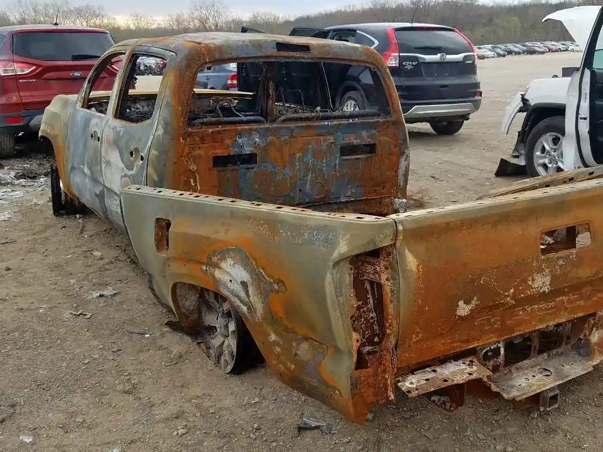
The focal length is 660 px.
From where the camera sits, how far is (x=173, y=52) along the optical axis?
3747 millimetres

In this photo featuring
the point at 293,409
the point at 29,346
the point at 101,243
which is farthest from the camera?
the point at 101,243

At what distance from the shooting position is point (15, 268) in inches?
202

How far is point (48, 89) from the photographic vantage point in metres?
8.48

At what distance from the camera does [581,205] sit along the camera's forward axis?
8.69 ft

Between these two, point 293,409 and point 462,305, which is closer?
point 462,305

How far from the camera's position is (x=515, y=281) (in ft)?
8.43

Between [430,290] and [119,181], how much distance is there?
2437mm

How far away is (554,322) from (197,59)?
90.0 inches

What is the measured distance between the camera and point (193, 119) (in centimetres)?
392

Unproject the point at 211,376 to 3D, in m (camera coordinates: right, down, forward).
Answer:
(-0.45, 0.77, 3.42)

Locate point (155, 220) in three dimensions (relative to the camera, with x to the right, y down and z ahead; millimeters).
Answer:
(-707, -26, 3265)

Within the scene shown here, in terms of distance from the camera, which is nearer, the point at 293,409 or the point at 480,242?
the point at 480,242

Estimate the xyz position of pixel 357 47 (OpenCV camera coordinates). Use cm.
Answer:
(36, -113, 416)

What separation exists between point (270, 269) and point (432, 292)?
0.64m

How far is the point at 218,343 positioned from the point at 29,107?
6159 mm

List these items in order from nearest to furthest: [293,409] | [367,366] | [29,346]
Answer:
[367,366] < [293,409] < [29,346]

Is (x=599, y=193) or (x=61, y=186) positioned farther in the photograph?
(x=61, y=186)

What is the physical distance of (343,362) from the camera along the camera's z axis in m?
2.40

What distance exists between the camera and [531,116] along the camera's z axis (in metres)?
7.33

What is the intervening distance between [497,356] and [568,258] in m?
0.50

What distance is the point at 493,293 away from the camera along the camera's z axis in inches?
99.9

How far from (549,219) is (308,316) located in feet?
3.42
